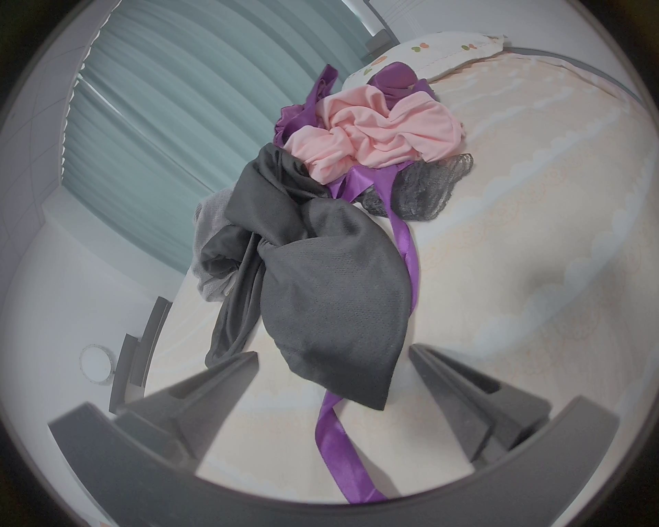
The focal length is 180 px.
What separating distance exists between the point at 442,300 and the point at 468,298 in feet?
0.046

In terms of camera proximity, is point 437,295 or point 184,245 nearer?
point 437,295

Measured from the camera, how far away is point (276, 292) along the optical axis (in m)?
0.156

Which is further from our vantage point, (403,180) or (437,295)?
(403,180)

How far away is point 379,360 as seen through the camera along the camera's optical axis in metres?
0.086

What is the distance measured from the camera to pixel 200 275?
0.849ft

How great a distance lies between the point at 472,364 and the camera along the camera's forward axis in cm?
6.1

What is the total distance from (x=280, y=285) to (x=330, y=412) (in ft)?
0.347

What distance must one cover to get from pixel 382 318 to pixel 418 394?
0.144ft

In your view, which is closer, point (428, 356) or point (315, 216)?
point (428, 356)

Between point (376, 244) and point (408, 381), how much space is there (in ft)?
0.272

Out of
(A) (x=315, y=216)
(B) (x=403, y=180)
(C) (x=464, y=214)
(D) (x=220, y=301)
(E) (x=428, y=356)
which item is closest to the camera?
(E) (x=428, y=356)

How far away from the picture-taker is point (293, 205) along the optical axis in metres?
0.184

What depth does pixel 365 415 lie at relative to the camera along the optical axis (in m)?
0.078

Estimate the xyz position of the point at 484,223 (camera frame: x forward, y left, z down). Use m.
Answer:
(0.087, -0.096, -0.025)

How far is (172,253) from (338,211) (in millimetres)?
2767

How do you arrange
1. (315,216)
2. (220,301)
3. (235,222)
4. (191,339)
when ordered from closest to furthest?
1. (315,216)
2. (235,222)
3. (220,301)
4. (191,339)

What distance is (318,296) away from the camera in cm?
12.0

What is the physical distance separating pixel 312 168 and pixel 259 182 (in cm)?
6.1

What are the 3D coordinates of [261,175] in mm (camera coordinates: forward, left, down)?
(184, 79, -102)

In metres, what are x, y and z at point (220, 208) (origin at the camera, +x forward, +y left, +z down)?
(0.257, 0.180, -0.091)

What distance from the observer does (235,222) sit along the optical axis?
0.206m

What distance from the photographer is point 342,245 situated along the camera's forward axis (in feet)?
0.403
